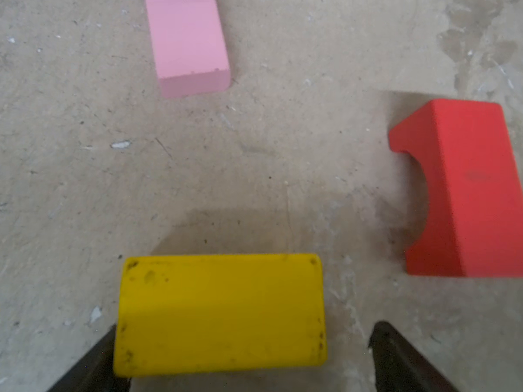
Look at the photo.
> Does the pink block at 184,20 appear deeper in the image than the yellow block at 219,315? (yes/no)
Yes
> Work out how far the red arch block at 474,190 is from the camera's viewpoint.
The distance from the camera to the red arch block at 474,190 is 10.4 centimeters.
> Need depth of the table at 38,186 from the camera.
Along the camera's viewing axis, the table at 38,186 is 10.8 centimeters out.
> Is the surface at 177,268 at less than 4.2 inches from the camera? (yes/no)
Yes
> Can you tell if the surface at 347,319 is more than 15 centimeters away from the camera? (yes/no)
No
